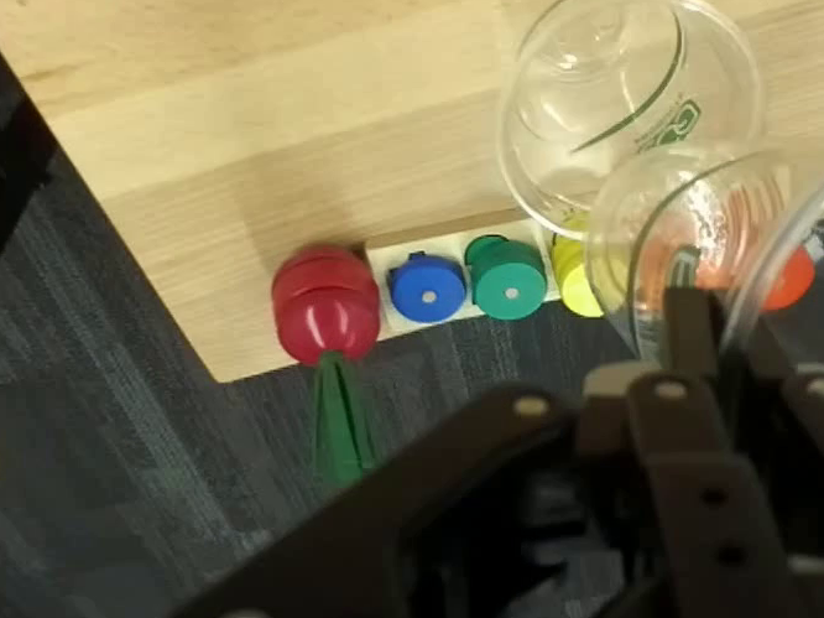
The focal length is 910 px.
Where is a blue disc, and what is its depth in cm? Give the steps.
Position in the image: (427, 280)
Edges: (390, 287), (465, 287)
Apparent size = 465 - 390 = 75 px
True size ≈ 3.7 cm
Depth = focal length * true size / apparent size = 910 * 3.7 / 75 = 44.9 cm
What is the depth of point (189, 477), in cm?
157.9
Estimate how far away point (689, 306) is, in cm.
15.8
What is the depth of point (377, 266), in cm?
44.5
